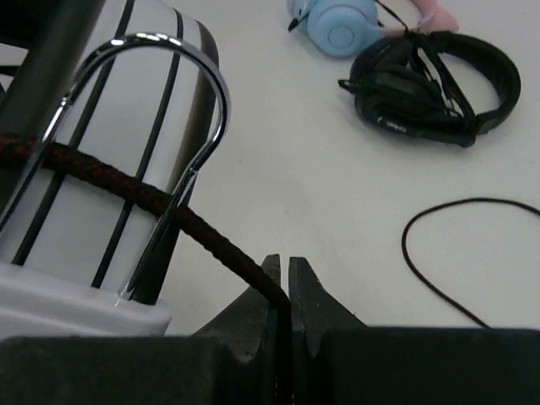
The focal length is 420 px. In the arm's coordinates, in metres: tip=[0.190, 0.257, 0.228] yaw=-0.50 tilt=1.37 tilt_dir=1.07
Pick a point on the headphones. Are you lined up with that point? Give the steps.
Headphones: at (331, 5)
Spot straight below the gripper: (293, 370)
Error right in the image ≈ 0.053 m
Error up in the image ≈ 0.404 m
Image right, in the arm's axes = (cos(yaw), sin(yaw)) = (cos(-0.50), sin(-0.50)) = (0.878, -0.479)
Image up, in the arm's axes = (-sin(yaw), cos(yaw)) = (0.479, 0.878)
Move = error right × image right + error up × image up = 0.053 × (0.878, -0.479) + 0.404 × (0.479, 0.878) = (0.240, 0.329) m
New position = tip + move = (0.190, 0.257) + (0.240, 0.329) = (0.430, 0.586) m
Distance to move = √(0.240² + 0.329²) = 0.407 m
Lined up (within 0.02 m)? 0.407 ≥ 0.02, so no
